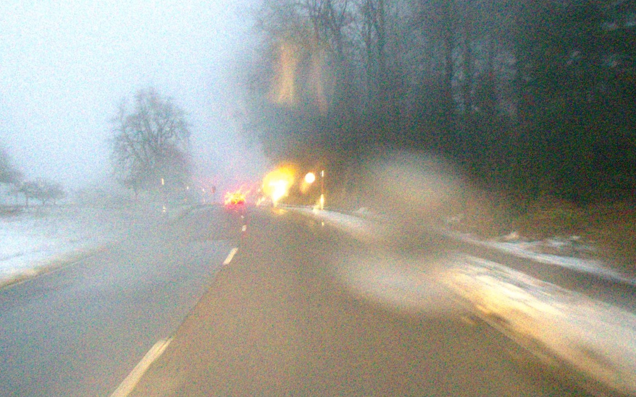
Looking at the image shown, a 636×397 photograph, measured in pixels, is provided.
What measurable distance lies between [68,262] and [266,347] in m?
10.7

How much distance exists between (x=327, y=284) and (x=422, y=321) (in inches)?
142

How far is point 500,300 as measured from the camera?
31.2 ft

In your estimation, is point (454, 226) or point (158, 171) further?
point (158, 171)

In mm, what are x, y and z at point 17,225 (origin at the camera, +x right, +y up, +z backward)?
(-12894, -1107, -31203)

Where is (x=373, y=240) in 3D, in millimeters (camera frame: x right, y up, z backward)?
(1558, -1116, -20538)

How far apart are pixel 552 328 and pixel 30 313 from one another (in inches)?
259

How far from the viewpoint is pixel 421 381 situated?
19.4ft

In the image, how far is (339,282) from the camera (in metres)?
12.2

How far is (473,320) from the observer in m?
8.64

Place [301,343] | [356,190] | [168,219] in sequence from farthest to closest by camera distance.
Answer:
[356,190] → [168,219] → [301,343]

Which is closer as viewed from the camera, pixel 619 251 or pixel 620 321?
pixel 620 321

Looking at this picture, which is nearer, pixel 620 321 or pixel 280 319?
pixel 620 321

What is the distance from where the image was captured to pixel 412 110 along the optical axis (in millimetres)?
41445

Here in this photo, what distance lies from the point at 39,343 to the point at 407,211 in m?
30.2

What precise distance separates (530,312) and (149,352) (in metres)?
4.39

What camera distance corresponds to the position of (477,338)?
7415mm

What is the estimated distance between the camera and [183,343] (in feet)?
24.0

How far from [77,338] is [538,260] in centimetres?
1046

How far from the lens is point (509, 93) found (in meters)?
28.8

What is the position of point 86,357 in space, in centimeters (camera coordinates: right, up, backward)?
(-215, -140, -677)

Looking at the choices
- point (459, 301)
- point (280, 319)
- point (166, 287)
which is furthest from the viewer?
point (166, 287)

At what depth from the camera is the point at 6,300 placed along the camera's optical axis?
10.8m
